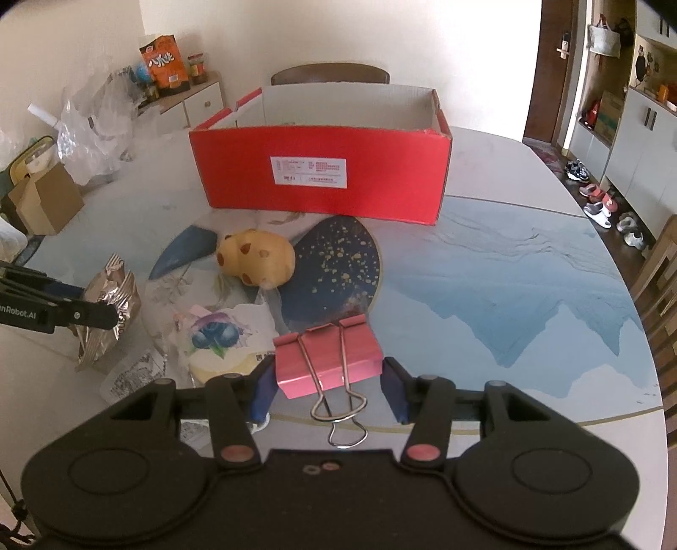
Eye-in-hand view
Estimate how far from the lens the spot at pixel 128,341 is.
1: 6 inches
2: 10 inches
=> 2
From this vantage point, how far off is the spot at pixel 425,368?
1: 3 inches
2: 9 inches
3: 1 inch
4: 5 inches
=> 2
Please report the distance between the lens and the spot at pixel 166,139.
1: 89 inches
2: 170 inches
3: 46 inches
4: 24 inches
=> 4
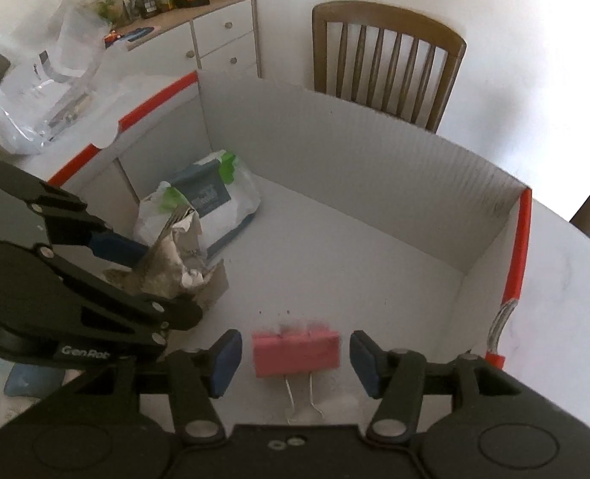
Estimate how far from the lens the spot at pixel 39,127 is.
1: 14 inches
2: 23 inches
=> 1
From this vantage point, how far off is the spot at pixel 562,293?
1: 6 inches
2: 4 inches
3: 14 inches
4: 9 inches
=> 4
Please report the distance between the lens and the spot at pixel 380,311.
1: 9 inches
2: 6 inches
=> 1
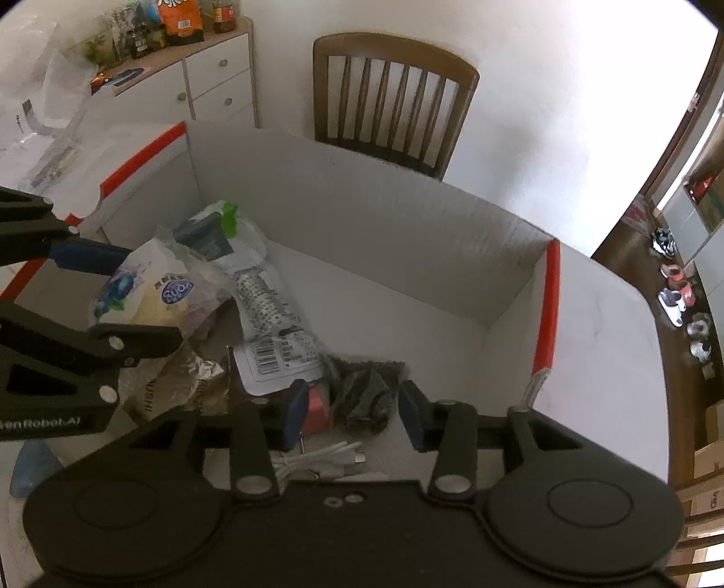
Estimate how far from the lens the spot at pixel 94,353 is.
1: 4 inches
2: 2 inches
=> 1
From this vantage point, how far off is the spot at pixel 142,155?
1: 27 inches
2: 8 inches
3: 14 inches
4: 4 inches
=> 2
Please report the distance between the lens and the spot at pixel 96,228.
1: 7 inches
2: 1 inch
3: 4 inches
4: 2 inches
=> 1
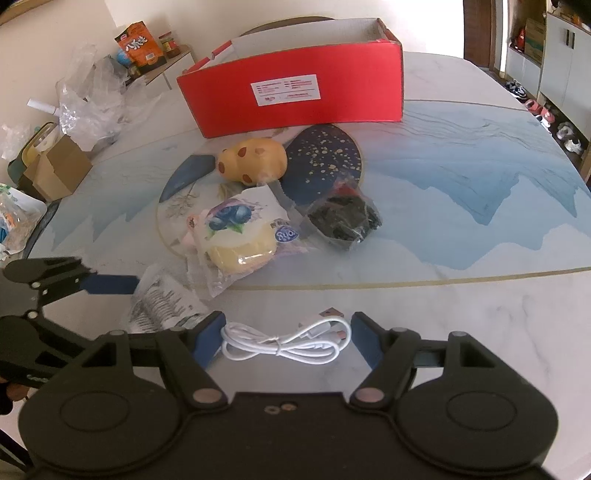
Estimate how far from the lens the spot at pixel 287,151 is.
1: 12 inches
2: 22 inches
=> 1
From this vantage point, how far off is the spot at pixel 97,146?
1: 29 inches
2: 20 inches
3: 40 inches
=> 2
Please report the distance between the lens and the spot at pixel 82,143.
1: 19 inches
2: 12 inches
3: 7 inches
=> 1
